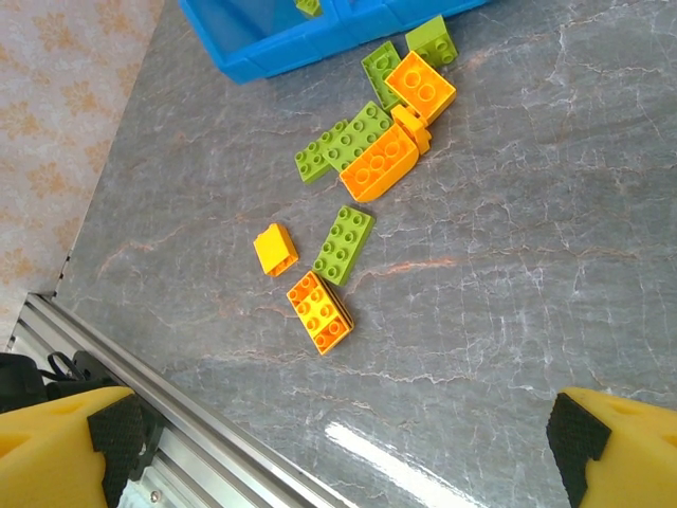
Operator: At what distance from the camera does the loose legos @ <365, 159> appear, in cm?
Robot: ~34.4 centimetres
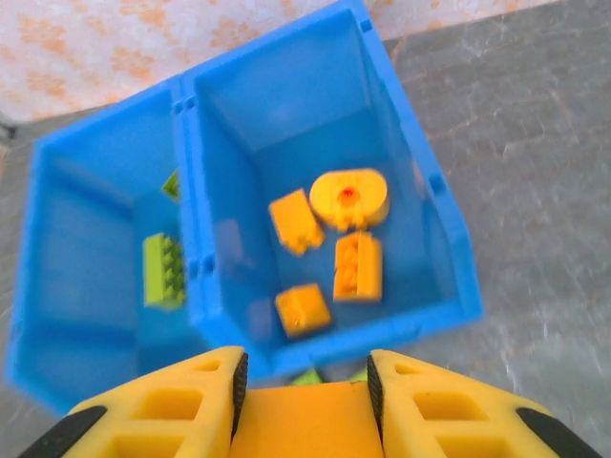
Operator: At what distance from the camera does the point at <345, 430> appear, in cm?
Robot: ~7.0 centimetres
